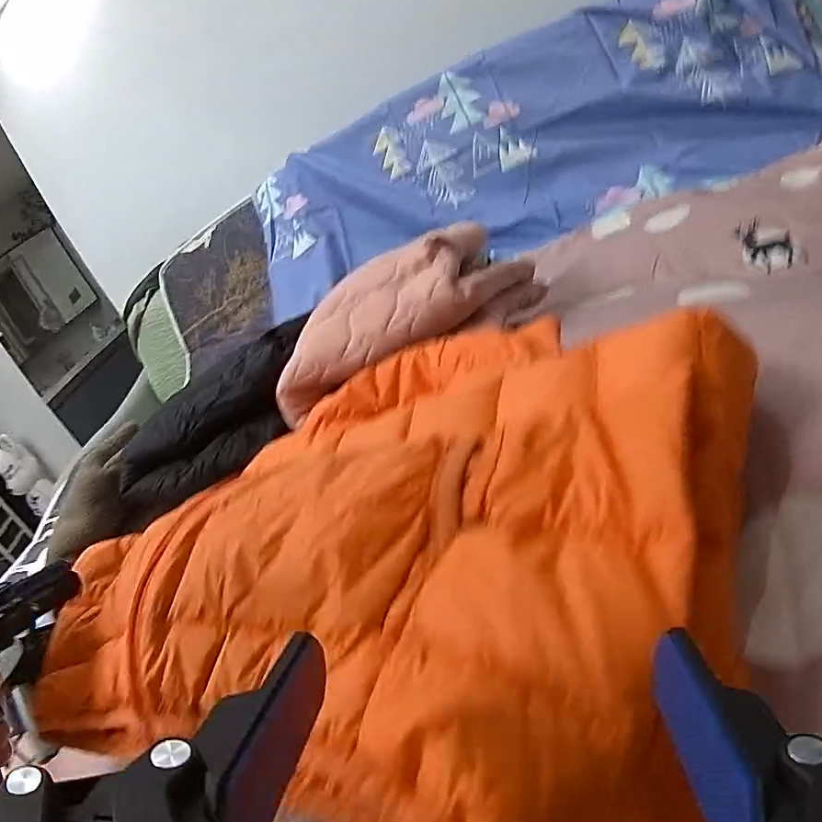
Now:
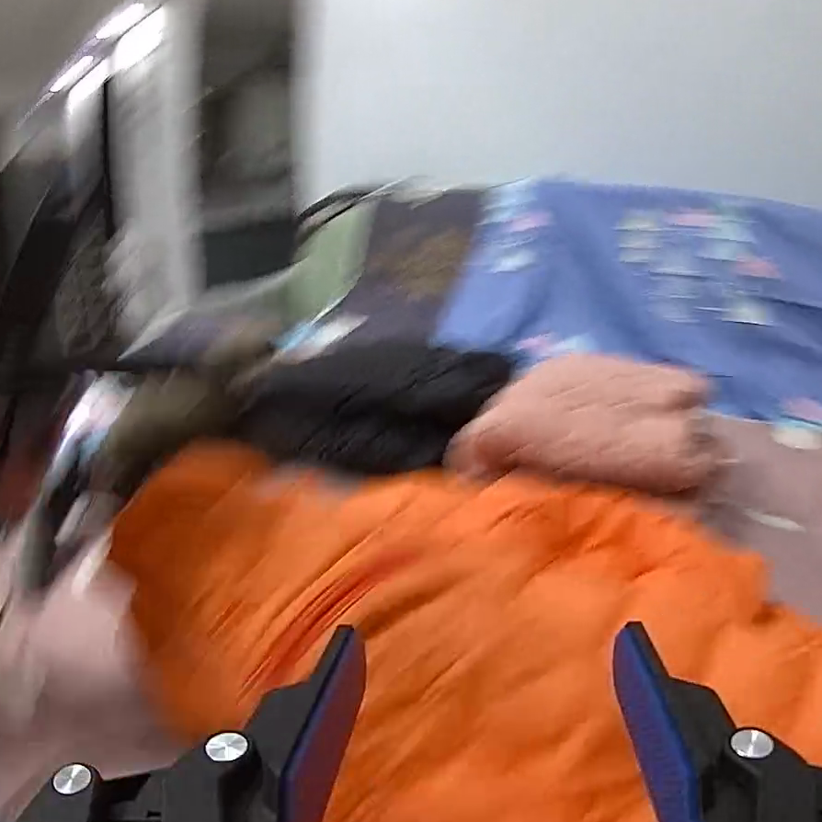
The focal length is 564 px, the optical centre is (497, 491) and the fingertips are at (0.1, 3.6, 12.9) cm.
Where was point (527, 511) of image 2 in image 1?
[335, 409]
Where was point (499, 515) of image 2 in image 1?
[314, 426]
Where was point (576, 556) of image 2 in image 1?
[379, 418]
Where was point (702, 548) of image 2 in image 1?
[483, 342]
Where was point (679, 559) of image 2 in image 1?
[463, 362]
